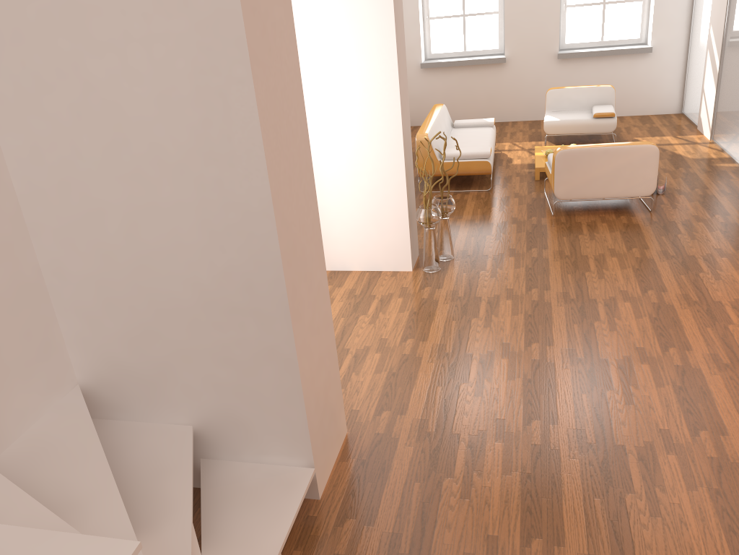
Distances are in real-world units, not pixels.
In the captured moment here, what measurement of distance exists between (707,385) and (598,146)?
291 cm

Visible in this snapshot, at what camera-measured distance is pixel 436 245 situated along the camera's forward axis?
16.9 ft

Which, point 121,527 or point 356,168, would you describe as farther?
point 356,168

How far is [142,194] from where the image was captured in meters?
2.50

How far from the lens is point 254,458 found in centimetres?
296

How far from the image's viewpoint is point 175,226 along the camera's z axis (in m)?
2.53

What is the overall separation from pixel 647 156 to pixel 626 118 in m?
4.50

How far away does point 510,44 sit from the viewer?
32.4 ft

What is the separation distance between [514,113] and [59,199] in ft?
28.9

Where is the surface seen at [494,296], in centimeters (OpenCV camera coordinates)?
(92, 14, 471)

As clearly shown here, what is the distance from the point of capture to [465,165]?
699cm

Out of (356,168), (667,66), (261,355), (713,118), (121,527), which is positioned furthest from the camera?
(667,66)

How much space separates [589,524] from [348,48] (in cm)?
349

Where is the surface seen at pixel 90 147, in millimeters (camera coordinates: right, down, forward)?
(-1073, -501, 2462)

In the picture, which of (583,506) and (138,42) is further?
(583,506)

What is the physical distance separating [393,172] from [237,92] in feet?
9.15

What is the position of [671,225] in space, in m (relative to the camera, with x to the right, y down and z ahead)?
(2.67, -0.46, 5.66)

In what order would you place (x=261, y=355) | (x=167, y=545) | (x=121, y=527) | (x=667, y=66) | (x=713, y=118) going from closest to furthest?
(x=121, y=527), (x=167, y=545), (x=261, y=355), (x=713, y=118), (x=667, y=66)

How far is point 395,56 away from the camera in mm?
4584

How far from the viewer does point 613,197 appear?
234 inches

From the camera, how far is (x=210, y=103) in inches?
89.7

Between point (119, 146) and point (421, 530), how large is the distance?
2.00m

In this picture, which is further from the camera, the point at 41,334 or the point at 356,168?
the point at 356,168
